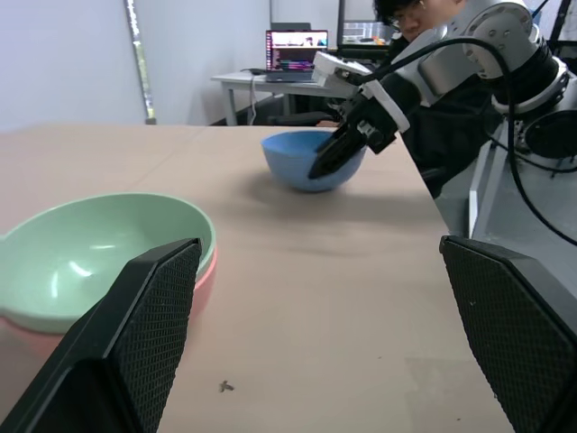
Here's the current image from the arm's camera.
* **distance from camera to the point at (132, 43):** 108.4 centimeters.
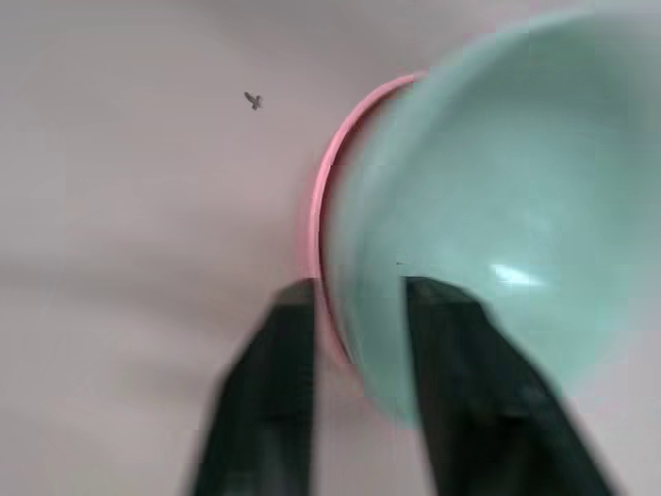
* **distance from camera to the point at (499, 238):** 14.6 centimeters.
